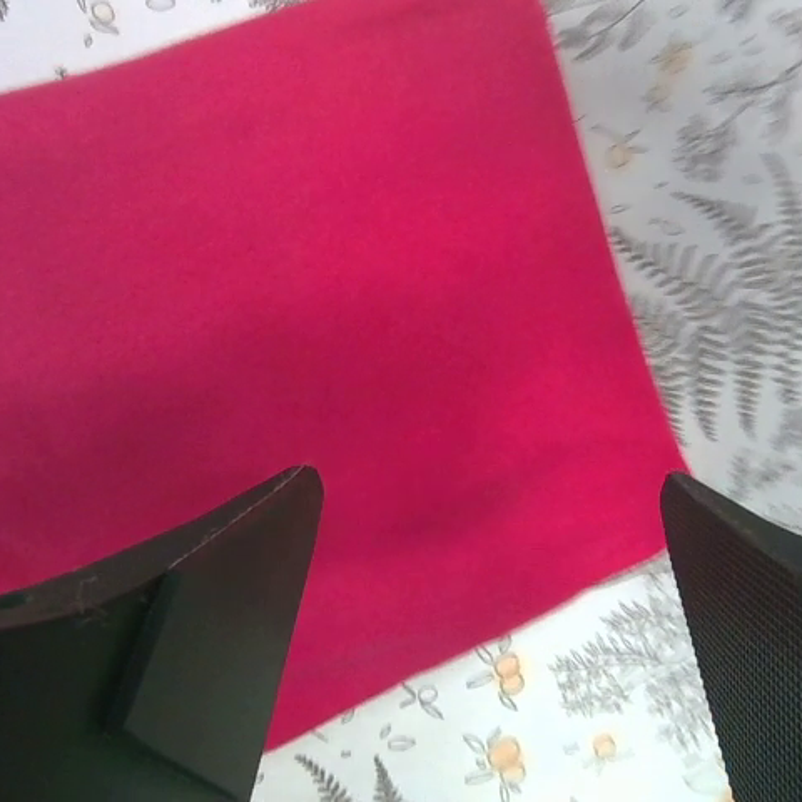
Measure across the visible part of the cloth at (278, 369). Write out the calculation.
True size ≈ 21.8 cm
Edge pixels: (182, 46), (374, 691)
Size in pixels = √((374 - 182)² + (691 - 46)²) = 673 px
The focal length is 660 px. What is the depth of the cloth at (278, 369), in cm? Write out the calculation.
Depth = focal length × true size / size in pixels = 660 × 21.8 / 673 = 21.4 cm
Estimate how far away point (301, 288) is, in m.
0.207
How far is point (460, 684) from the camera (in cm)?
24.7
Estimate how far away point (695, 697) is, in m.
0.274
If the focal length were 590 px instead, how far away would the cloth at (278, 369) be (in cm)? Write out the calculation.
Depth = focal length × true size / size in pixels = 590 × 21.8 / 673 = 19.1 cm
